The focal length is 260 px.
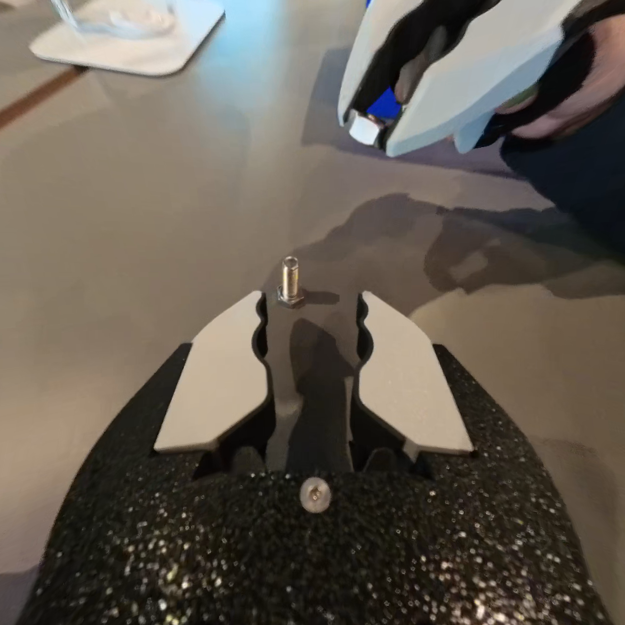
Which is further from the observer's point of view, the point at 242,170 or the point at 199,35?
the point at 199,35

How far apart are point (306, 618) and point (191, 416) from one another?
0.05 m

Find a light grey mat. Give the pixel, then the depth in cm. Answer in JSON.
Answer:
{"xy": [128, 44], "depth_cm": 31.2}

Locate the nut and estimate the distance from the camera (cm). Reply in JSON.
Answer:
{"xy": [364, 126], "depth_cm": 9.5}

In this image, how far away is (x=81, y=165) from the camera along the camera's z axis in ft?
0.72

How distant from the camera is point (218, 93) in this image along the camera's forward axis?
286 mm

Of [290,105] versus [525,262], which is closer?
[525,262]

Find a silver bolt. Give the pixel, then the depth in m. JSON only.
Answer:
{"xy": [290, 283], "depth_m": 0.159}

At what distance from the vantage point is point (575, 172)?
0.571 ft

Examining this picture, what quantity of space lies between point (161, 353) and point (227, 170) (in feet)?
0.56

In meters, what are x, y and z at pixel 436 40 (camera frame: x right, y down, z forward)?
(0.055, -0.120, 0.115)

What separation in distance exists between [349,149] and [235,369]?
258 mm

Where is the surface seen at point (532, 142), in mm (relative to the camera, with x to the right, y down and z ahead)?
(146, -113, 174)

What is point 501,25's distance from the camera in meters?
0.08

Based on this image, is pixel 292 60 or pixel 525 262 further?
pixel 292 60

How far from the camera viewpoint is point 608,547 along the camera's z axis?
0.13 meters

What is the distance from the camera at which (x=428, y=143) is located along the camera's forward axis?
98 mm

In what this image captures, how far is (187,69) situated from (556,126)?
368mm

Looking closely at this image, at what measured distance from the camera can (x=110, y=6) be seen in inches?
13.73

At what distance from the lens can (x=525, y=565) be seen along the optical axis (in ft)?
0.14
